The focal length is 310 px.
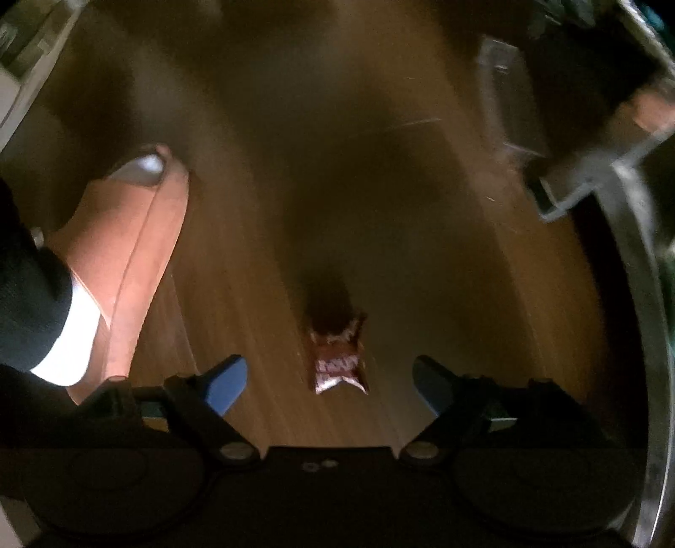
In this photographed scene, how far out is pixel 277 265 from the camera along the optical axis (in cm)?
25.5

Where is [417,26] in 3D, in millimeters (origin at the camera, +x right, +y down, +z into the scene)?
(109, -326, 282)

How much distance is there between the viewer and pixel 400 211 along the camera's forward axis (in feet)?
0.840

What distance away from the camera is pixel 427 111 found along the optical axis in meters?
0.266

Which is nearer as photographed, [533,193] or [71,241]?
[71,241]

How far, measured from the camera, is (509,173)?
0.256 meters

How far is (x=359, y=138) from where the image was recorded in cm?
26.3

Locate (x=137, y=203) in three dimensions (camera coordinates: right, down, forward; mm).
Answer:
(-162, -68, 220)

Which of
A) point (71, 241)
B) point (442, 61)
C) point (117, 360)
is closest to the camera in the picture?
point (71, 241)

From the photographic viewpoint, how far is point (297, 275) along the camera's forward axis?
0.254m

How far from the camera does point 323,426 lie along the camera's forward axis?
23.6 cm

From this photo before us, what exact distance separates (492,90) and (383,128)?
0.483 ft

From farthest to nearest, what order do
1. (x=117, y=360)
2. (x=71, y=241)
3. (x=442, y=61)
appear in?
(x=442, y=61), (x=117, y=360), (x=71, y=241)

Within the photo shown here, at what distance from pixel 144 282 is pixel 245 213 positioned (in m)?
0.111

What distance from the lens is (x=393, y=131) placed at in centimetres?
26.3

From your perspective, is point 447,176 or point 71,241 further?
point 447,176

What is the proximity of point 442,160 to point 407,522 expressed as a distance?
0.284 metres

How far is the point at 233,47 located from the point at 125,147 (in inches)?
6.90

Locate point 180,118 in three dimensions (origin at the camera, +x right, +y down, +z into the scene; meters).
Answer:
(-0.162, -0.180, 0.275)

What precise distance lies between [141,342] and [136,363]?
0.022m

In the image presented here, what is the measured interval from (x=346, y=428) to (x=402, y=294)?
117 mm

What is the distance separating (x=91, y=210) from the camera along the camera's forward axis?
0.678 feet
